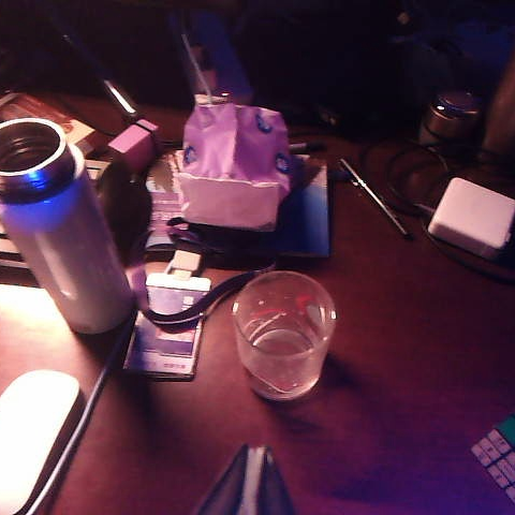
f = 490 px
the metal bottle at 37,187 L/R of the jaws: Left.
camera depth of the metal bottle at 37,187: 12.1 inches.
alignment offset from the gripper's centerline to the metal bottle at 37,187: Left by 6.3 inches, down by 1.2 inches.
